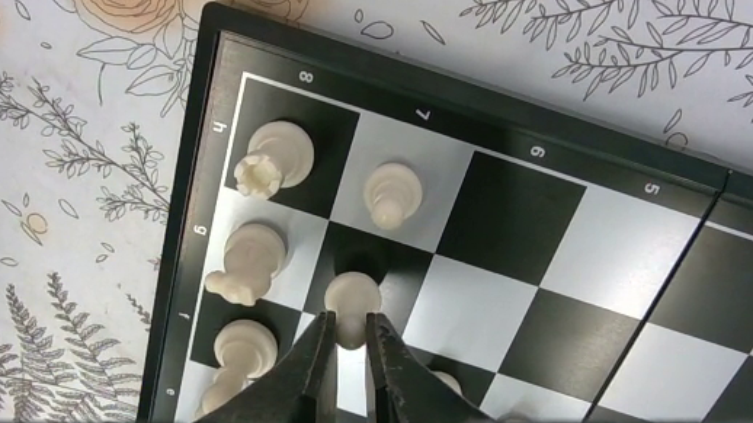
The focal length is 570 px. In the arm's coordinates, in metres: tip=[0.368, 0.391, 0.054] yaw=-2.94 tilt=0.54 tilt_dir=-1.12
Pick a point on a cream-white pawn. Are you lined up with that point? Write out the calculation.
Cream-white pawn: at (352, 297)
Where the gripper would land: (350, 323)
Offset right in the image ≈ -0.001 m
Offset up in the image ≈ 0.005 m
Image right, in the arm's axes = (cos(yaw), sin(yaw)) = (cos(-2.94), sin(-2.94)) = (-0.980, -0.200)
Image up, in the arm's axes = (-sin(yaw), cos(yaw)) = (0.200, -0.980)
Move = offset right × image right + offset up × image up = -0.001 × (-0.980, -0.200) + 0.005 × (0.200, -0.980) = (0.002, -0.005) m
New position = tip + move = (0.368, 0.391) + (0.002, -0.005) = (0.370, 0.386) m
Distance to move = √(0.002² + (-0.005)²) = 0.005 m
Lined up (within 0.02 m)? 0.005 < 0.02, so yes
